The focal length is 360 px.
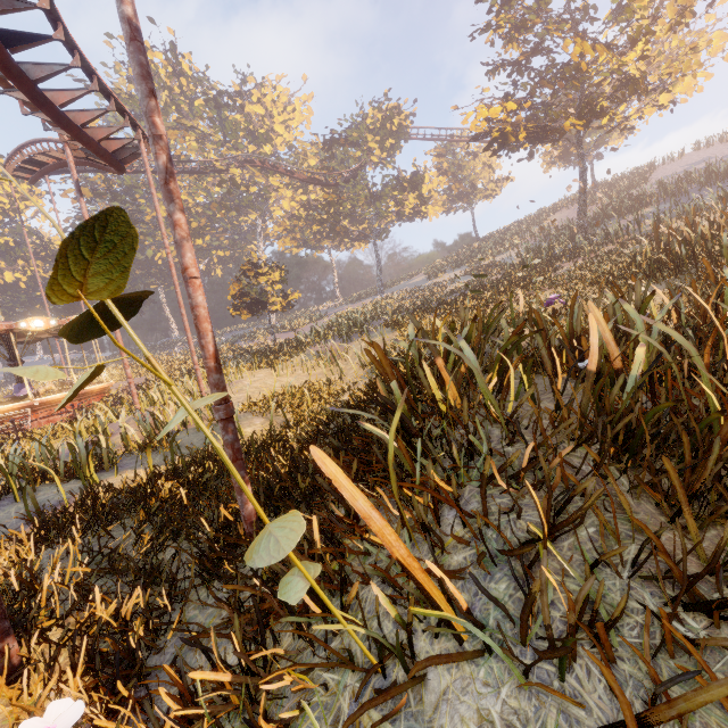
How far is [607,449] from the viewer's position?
6.40ft

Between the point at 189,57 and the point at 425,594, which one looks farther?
the point at 189,57

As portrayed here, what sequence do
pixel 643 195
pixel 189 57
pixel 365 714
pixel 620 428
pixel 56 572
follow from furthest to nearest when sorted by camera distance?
pixel 189 57
pixel 643 195
pixel 56 572
pixel 620 428
pixel 365 714

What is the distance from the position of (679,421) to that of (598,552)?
1530mm

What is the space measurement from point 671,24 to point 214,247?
194ft

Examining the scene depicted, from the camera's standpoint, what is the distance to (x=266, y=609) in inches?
100

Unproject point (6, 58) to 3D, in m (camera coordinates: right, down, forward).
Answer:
(-7.09, -6.05, 7.21)

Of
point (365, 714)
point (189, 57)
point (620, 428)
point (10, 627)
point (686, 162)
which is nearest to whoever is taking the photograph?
point (365, 714)

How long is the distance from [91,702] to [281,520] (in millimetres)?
3108

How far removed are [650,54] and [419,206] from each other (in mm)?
22267

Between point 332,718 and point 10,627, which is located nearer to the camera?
point 332,718

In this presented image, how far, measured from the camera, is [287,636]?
2.31 metres

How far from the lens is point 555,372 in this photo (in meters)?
5.28

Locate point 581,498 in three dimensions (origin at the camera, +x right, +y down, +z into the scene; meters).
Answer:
(1.17, 0.72, 1.95)

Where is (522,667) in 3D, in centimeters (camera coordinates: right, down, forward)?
(56, 108, 130)

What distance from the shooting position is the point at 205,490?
21.2 feet

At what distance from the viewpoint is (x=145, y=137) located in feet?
41.0

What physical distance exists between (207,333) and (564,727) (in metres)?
3.58

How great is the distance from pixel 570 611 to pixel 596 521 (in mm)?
774

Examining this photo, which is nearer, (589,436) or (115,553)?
(589,436)

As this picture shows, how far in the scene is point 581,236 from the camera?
72.4 ft

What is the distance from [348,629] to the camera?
1.51 metres

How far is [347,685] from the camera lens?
160cm
